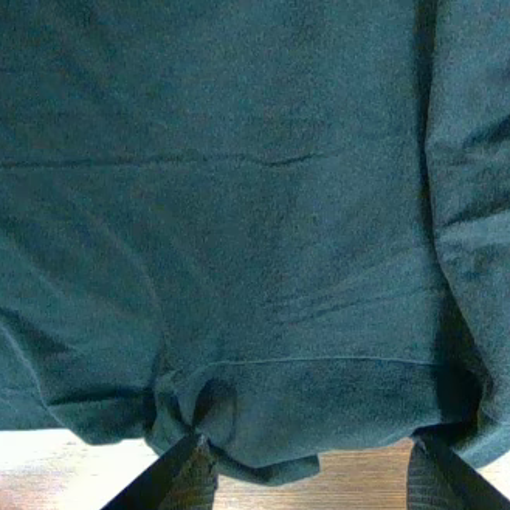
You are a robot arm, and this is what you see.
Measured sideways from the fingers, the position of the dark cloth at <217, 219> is 45 mm left.
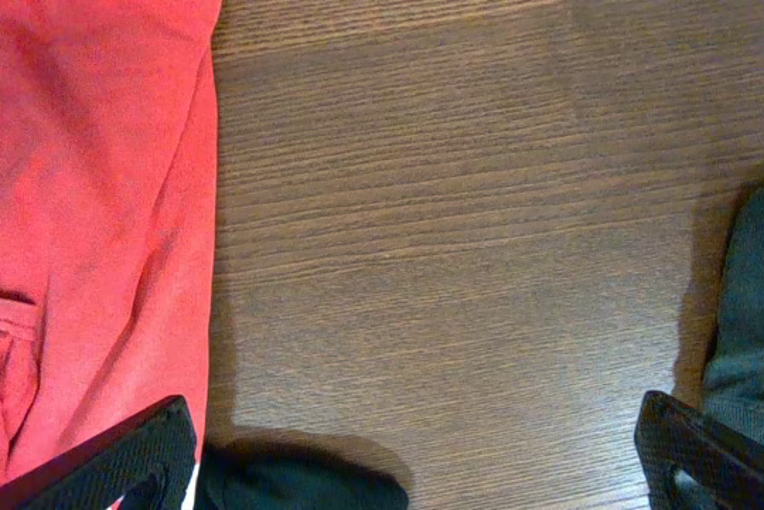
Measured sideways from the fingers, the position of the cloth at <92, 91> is 137 mm left.
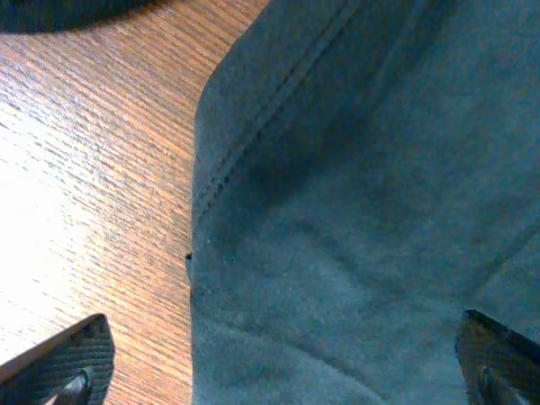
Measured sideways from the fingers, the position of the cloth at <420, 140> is 43 mm right.
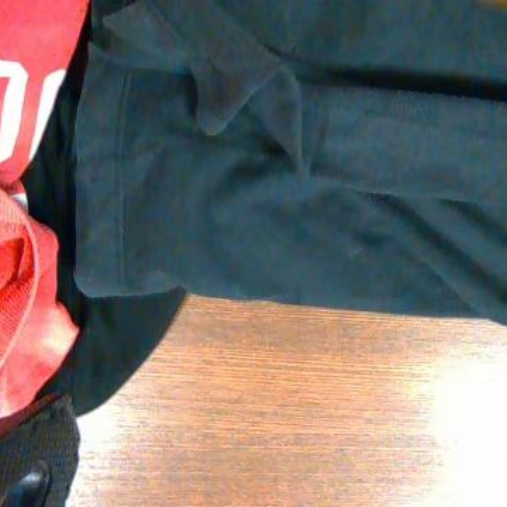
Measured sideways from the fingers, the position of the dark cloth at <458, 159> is 79 mm right.
